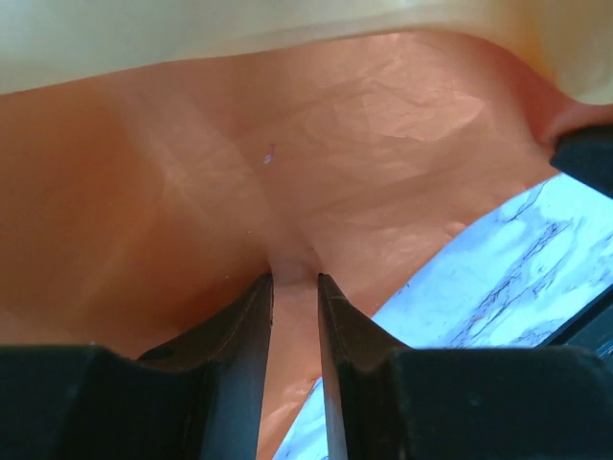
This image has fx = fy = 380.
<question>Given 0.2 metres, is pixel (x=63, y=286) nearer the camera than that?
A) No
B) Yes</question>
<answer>B</answer>
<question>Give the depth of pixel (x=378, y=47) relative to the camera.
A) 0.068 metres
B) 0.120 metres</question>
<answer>B</answer>
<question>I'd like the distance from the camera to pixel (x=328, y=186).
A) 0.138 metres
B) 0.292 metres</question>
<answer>A</answer>
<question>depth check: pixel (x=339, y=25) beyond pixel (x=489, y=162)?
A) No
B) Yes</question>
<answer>A</answer>
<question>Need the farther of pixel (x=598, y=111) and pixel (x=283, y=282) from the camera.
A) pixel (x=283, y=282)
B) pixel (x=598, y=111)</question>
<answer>A</answer>
